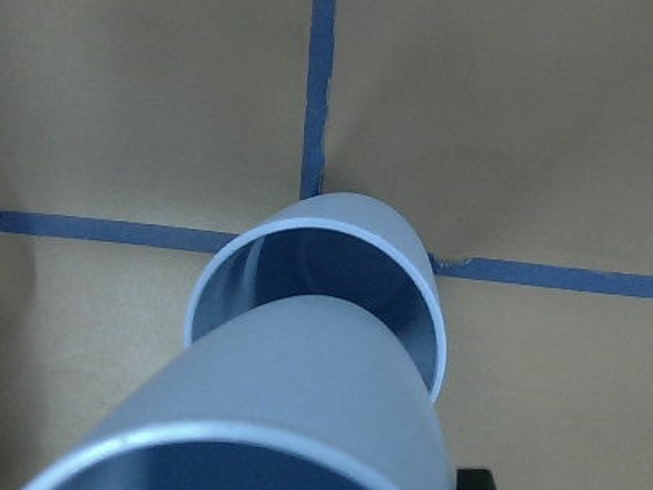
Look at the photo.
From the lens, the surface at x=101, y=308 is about 34.1 cm away.
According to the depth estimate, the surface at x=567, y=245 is 30.2 cm from the camera.
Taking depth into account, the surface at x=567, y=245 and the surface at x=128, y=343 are 19.8 cm apart.
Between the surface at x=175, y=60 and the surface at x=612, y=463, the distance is 25.6 cm.
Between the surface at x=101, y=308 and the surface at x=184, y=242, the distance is 5.1 cm.
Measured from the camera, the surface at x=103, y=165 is 32.5 cm away.
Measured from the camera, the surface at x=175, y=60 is 30.8 cm away.
